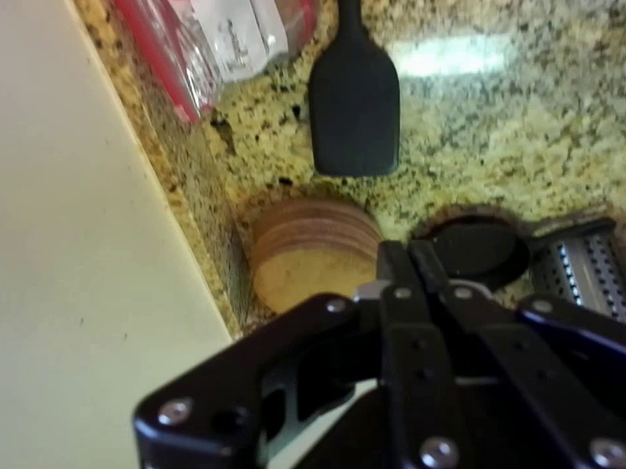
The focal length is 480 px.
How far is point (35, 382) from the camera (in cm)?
30.6
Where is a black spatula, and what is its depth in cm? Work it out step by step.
Location: (353, 85)
Opposite edges: (308, 88), (398, 88)
Span in pixels = 398 - 308 = 90 px
Real span: about 9.2 cm
Depth = focal length * real span / span in pixels = 480 * 9.2 / 90 = 49.1 cm
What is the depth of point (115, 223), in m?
0.403
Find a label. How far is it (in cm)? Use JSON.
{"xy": [245, 66], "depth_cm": 40.7}
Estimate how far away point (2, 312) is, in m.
0.279
